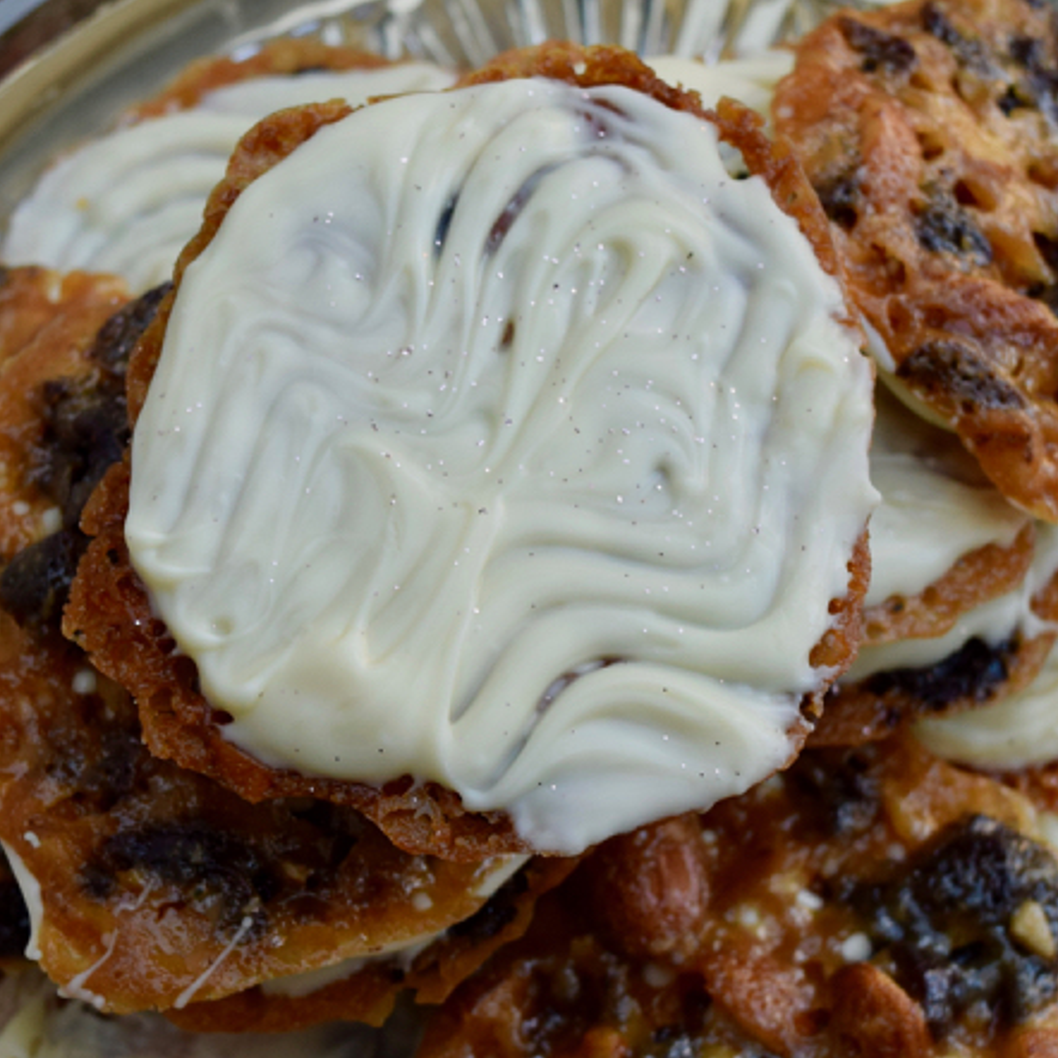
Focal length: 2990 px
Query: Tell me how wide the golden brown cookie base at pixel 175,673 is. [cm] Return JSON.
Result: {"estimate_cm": 7.1}
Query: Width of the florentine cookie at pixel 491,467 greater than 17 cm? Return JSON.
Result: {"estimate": false}
